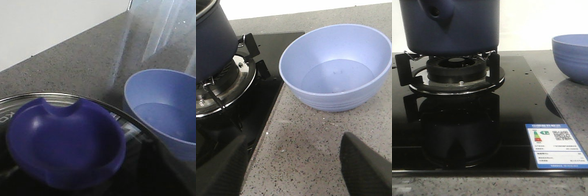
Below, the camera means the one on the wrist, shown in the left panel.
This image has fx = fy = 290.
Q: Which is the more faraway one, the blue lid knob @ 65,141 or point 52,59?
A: That's point 52,59.
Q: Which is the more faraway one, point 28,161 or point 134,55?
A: That's point 134,55.
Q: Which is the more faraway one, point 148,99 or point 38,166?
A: That's point 148,99.
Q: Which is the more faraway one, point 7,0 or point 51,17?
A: That's point 51,17.
